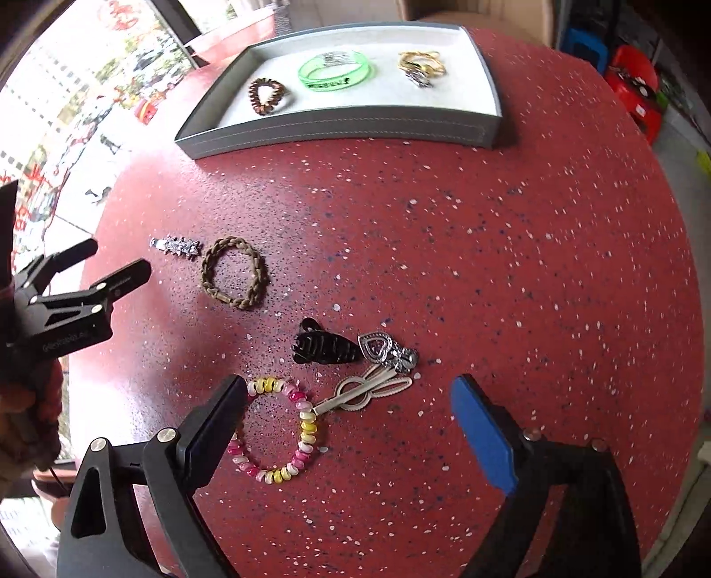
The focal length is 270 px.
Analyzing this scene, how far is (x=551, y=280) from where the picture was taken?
0.477 feet

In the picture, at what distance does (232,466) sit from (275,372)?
82mm

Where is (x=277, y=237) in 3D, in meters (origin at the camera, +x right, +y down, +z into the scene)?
(-0.051, -0.048, 0.190)

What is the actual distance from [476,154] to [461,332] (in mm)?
141

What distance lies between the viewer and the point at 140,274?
0.151 meters

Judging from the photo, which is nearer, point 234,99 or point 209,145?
point 209,145

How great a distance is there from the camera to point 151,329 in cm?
19.9

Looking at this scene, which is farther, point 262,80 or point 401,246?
point 262,80

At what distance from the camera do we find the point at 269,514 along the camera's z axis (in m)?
0.147

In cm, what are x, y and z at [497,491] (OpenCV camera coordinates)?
(9.5, 12.0, 12.4)

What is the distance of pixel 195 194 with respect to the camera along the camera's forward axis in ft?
0.730

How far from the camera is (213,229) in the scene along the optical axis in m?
0.206

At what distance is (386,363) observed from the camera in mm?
153

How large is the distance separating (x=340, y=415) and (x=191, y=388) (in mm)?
118

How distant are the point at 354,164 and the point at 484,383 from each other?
7.03 inches

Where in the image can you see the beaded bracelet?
[306,427]

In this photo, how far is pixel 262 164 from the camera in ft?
0.694

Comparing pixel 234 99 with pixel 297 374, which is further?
pixel 234 99
